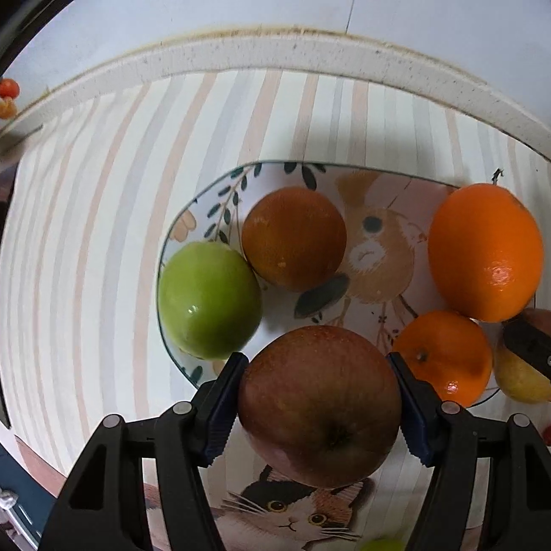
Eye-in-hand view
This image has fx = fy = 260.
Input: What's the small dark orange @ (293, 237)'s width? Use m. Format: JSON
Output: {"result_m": 0.049}
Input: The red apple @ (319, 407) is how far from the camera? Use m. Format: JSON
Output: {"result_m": 0.073}
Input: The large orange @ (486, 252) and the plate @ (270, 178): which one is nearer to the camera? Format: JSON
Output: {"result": "large orange"}
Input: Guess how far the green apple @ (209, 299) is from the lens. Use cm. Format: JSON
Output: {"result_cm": 10.7}
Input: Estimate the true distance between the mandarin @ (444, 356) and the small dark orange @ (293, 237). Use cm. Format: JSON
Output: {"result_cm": 8.8}
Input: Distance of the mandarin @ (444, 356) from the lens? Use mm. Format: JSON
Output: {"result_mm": 107}
